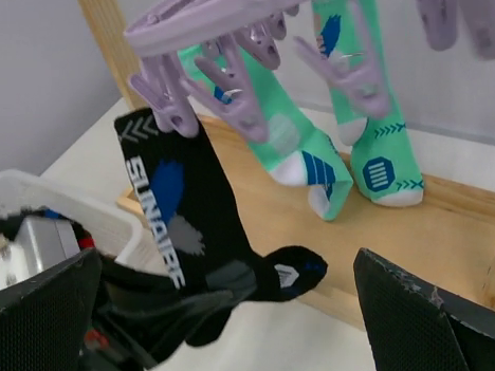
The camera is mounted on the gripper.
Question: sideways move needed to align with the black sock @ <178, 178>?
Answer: left by 4 cm

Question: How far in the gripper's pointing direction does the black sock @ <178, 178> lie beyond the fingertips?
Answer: 14 cm

